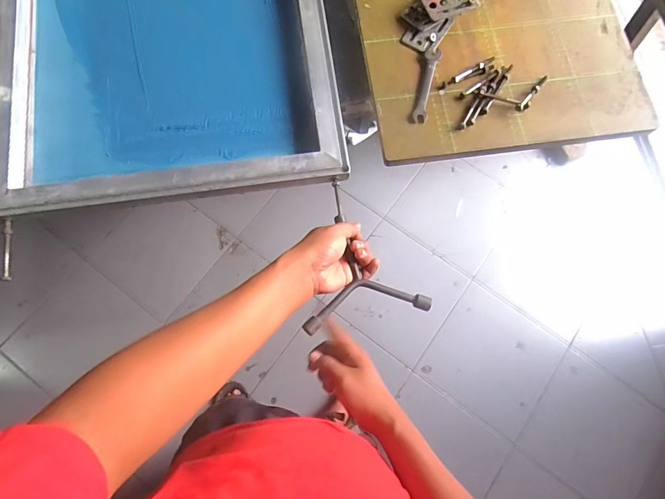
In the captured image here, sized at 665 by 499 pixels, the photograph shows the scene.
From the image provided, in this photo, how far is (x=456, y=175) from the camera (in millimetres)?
1533

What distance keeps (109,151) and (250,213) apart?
3.129 feet

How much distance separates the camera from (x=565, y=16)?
57.5 centimetres

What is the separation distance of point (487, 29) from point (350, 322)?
102.8 cm

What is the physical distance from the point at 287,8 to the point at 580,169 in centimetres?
137.8

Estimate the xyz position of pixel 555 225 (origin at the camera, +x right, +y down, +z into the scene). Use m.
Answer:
(0.862, -0.094, 1.493)

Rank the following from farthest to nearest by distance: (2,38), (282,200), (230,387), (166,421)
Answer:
(282,200), (230,387), (2,38), (166,421)

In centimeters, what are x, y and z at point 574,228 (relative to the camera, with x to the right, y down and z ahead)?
(92.7, -8.2, 148.1)

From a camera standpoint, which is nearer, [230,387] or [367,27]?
[367,27]

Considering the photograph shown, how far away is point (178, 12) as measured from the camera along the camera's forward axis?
62.3 centimetres

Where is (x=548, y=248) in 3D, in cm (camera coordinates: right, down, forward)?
(82.6, -0.5, 147.5)

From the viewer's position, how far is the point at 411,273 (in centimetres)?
144.9

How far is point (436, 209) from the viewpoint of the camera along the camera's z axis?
1.523 m

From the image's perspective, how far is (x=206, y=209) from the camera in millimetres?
1440

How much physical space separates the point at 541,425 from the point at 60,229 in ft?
5.934

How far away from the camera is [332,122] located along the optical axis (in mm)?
513

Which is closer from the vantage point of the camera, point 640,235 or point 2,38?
point 2,38

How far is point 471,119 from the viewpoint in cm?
53.7

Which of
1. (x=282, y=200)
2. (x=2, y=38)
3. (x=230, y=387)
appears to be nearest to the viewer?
(x=2, y=38)

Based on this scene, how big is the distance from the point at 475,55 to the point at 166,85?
462 mm

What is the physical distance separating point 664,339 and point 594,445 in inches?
17.39

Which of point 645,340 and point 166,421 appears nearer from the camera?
point 166,421

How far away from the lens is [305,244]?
1.416ft
